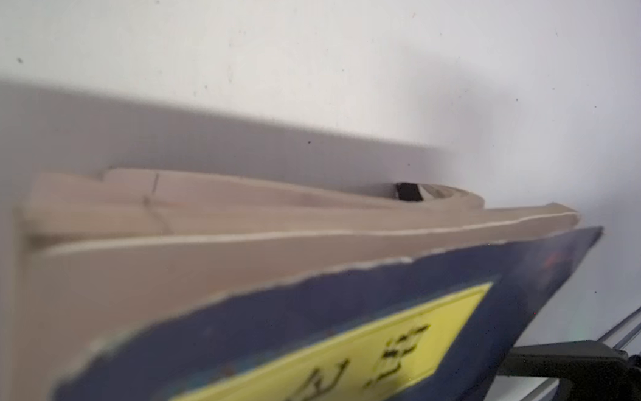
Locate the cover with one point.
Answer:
(231,359)

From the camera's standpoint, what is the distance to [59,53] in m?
0.090

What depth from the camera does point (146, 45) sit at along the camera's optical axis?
10.6cm

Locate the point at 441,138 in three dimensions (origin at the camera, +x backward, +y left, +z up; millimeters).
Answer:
(-225, -59, 30)

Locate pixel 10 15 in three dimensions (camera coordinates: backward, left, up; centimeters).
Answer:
(-8.2, 7.1, 4.0)

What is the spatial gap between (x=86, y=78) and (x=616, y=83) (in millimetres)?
541

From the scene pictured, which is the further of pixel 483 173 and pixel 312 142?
pixel 483 173

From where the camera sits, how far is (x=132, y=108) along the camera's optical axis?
10.3 centimetres

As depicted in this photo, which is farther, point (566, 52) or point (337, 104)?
point (566, 52)

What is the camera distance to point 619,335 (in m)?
0.488

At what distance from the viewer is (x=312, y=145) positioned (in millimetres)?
156

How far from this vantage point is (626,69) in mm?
526

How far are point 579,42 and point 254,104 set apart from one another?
1.203ft

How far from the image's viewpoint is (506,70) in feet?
0.939

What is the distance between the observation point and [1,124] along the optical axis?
8.1cm

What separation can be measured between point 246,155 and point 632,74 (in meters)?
0.567

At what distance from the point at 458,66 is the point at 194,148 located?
172mm

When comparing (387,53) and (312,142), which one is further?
(387,53)
